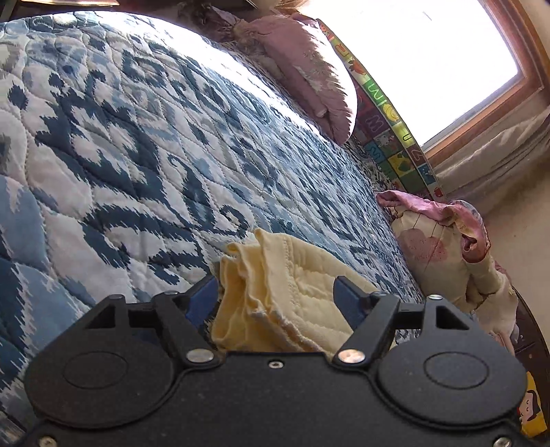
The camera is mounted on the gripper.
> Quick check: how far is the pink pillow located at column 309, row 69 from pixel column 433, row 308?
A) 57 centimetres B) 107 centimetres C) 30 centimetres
B
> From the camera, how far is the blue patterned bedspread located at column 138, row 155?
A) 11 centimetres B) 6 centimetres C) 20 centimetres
C
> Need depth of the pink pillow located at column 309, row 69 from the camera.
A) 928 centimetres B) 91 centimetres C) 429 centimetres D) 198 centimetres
B
